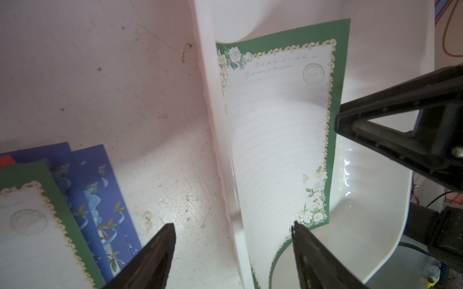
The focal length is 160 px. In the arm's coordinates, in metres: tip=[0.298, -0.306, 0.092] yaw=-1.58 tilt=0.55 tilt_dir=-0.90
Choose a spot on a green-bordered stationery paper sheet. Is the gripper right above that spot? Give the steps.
Green-bordered stationery paper sheet: pixel (45, 255)
Where the gripper would land: (199, 185)
Offset right in the image ~ -0.116 m
Offset up in the image ~ -0.030 m
Image right, in the arm's axes = (cos(yaw), sin(yaw)) = (cos(-1.58), sin(-1.58)) = (-0.009, -1.000)
Image up, in the arm's axes = (-sin(yaw), cos(yaw)) = (1.000, -0.009)
Move = offset right * image right + offset up * image up = -0.116 * (-0.009, -1.000) + (-0.030) * (1.000, -0.009) = (-0.029, 0.116) m
New position = tip + move = (0.298, -0.306) + (-0.029, 0.116) = (0.269, -0.190) m
Length of the move = sqrt((-0.029)**2 + 0.116**2) = 0.120 m
Lined up (within 0.02 m)? 0.120 >= 0.02, so no
